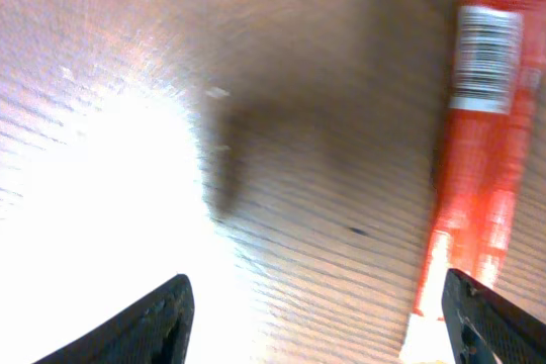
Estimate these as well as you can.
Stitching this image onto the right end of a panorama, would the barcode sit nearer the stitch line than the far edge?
No.

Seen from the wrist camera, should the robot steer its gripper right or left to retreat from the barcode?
Left.

